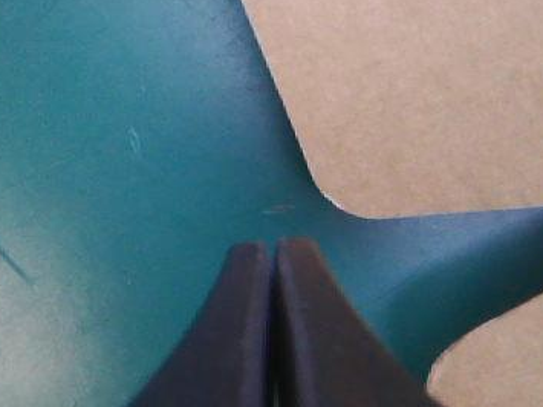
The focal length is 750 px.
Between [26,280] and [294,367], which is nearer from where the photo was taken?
[294,367]

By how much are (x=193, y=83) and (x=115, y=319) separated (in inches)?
2.96

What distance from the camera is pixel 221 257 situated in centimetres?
23.4

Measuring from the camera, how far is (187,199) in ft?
0.761

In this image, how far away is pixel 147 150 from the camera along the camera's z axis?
230 mm

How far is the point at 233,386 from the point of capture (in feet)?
0.264

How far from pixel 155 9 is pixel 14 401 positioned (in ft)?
0.411

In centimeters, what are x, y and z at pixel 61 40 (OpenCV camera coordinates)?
(-6.4, -5.0, 22.7)

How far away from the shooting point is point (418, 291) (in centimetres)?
23.4

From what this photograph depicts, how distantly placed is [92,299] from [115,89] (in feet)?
0.210

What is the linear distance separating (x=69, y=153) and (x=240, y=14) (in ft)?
0.222

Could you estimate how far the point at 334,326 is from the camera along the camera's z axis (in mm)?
92

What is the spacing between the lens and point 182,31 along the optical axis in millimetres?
227

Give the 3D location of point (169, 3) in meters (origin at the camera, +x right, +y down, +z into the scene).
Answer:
(-0.032, -0.061, 0.226)

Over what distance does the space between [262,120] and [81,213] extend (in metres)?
0.062

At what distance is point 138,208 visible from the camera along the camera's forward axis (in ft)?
0.762

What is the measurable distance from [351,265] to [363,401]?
0.515ft

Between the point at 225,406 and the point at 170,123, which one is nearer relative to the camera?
the point at 225,406

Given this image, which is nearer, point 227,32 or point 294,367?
point 294,367

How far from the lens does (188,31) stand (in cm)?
22.7

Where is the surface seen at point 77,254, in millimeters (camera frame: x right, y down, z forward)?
(-59, 15, 234)
